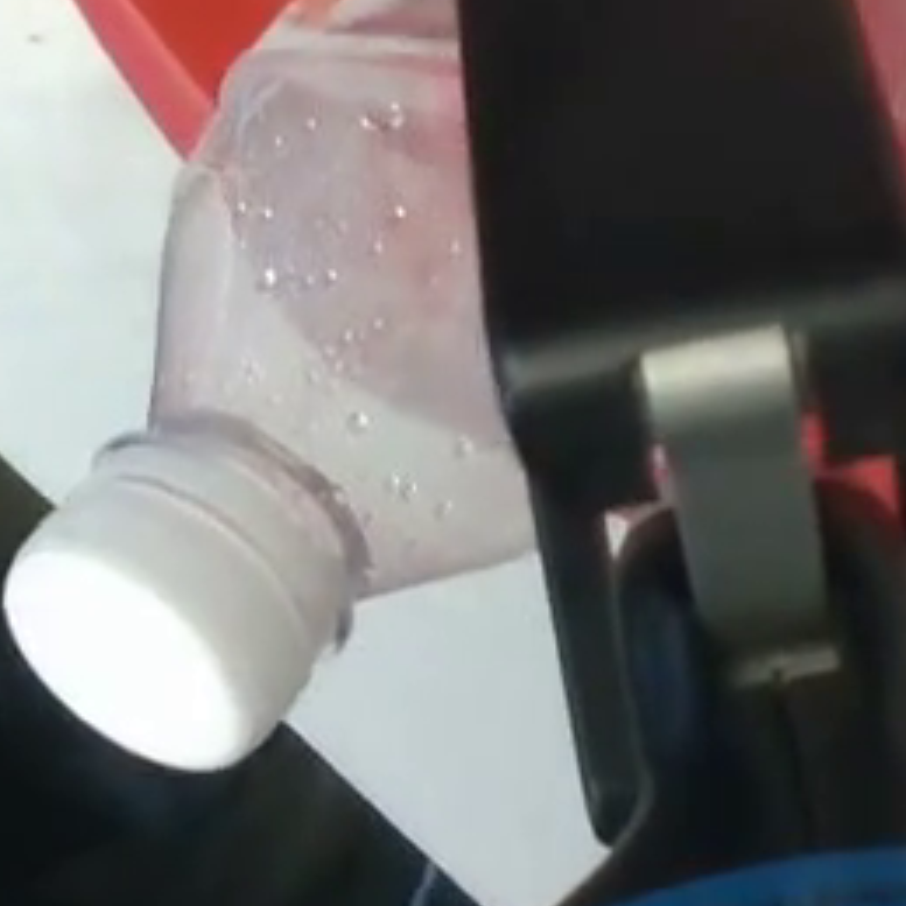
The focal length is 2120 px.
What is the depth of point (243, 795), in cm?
171.3
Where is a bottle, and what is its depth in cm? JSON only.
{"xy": [323, 459], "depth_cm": 22.4}
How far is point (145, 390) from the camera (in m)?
0.588
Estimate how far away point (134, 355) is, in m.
0.578
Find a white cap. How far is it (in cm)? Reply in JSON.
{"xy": [176, 599], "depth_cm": 21.0}
